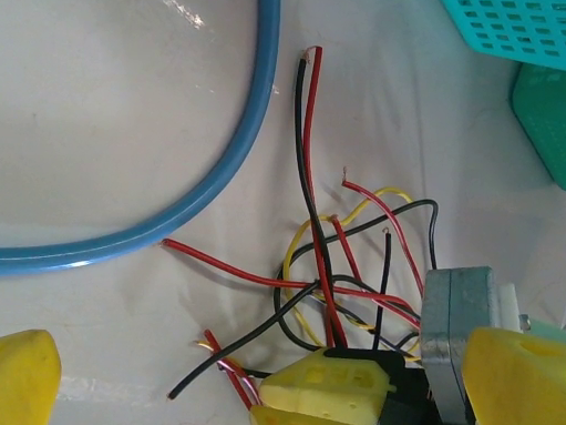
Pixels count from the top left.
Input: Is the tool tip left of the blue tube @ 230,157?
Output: no
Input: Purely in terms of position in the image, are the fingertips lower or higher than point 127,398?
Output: higher
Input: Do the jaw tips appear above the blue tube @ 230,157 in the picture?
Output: no
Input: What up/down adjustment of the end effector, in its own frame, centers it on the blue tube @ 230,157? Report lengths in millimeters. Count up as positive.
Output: 4
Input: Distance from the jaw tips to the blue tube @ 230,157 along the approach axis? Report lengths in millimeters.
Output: 104
